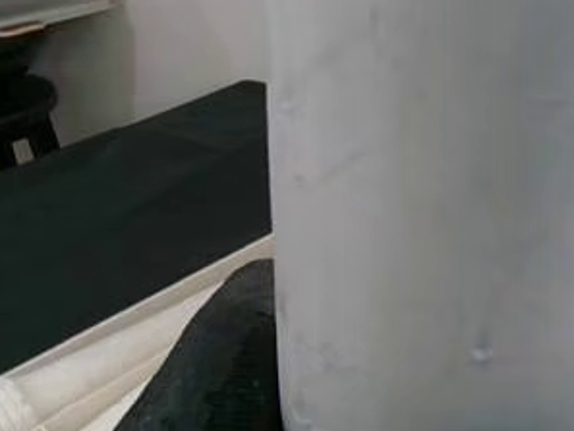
Distance of the spot at column 238, row 294 from the lens? Measure in inches. A rough figure will do. 3 in.
What's the distance from my viewpoint to the spot at column 234, row 346? Measure in inches. A rough figure will do. 3 in.
Tell me how far into the scene the spot at column 486, row 273 sits, measured from the camera. Measure in inches. A rough figure will do. 2 in.
Is the spot at column 258, row 343 less than 5 in from the camera? Yes or no? Yes.
What depth does the camera see the spot at column 343, row 101 at? Measure in inches. A rough figure will do. 2 in.
The spot at column 296, row 344: less than 4 in from camera? Yes or no? Yes.
